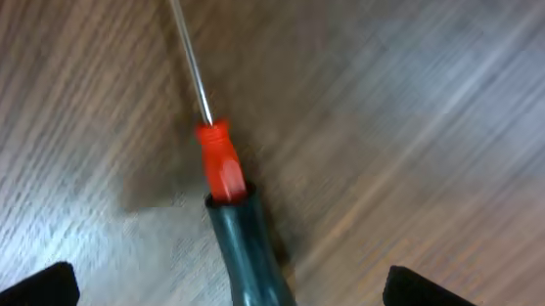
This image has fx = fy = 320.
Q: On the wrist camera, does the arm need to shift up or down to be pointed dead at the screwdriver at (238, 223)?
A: Up
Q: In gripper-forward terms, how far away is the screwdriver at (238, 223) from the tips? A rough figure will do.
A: 1 centimeter
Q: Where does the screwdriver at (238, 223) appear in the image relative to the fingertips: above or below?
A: Above
